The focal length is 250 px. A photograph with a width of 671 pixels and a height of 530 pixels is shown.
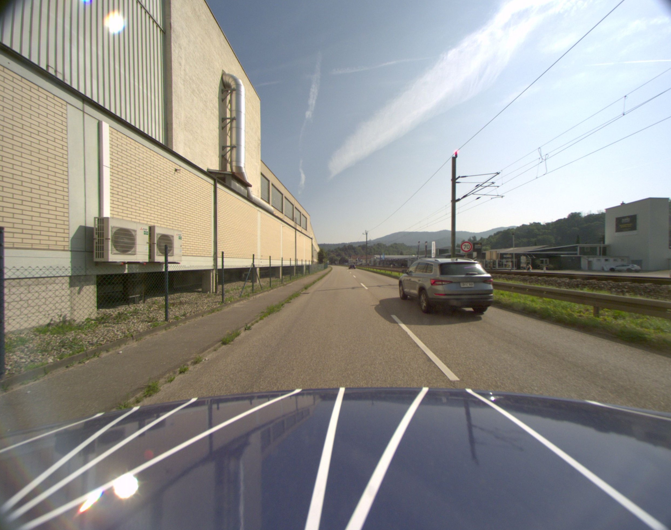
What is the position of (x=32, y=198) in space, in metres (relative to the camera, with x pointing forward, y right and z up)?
(4.60, -5.45, 1.19)

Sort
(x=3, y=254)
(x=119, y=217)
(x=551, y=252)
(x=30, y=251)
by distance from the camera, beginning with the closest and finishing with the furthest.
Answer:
(x=3, y=254)
(x=30, y=251)
(x=119, y=217)
(x=551, y=252)

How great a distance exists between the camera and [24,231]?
450 cm

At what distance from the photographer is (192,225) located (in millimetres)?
9093

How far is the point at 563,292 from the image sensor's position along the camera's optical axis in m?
10.2

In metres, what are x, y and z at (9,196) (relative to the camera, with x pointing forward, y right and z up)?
(4.31, -5.47, 1.16)

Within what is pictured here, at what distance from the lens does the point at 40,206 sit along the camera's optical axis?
15.5 feet

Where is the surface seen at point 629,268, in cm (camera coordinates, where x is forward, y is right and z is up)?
(4410, 5462, -60)

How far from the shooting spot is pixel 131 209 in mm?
6614

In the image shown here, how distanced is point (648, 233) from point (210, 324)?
3086 inches

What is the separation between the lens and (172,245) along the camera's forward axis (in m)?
7.34

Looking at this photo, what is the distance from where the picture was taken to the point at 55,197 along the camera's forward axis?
4.96 m

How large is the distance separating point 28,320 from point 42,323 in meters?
0.24

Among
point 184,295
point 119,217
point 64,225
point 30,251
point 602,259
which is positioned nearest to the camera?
point 30,251

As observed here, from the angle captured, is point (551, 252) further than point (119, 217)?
Yes

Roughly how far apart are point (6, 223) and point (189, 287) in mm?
7658

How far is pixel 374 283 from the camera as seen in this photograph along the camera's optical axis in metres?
21.4

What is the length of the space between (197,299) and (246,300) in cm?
181

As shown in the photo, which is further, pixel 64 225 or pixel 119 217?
pixel 119 217

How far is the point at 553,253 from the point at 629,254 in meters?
13.3

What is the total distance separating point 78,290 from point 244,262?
8.06 m

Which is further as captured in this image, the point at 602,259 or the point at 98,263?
the point at 602,259

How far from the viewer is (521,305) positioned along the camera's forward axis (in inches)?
181
